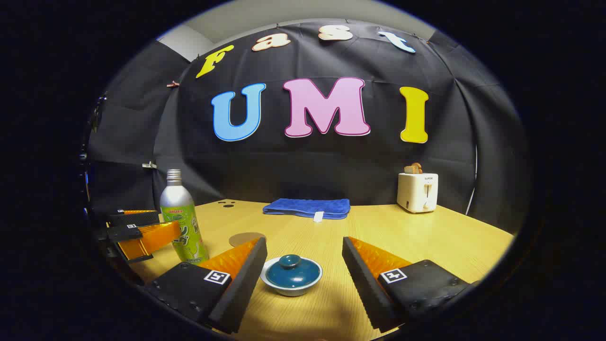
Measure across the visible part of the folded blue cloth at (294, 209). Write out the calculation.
Real size ≈ 37.5 cm
Endpoints: (262, 209), (350, 209)
Size in pixels = 350 − 262 = 88 px
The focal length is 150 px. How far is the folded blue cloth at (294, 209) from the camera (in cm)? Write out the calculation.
Distance = focal length × real size / size in pixels = 150 × 37.5 / 88 = 63.9 cm
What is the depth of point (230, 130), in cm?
73.7
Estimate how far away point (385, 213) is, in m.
0.547
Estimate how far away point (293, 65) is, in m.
0.602
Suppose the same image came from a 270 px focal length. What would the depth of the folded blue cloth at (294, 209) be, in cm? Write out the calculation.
Distance = focal length × real size / size in pixels = 270 × 37.5 / 88 = 115.1 cm
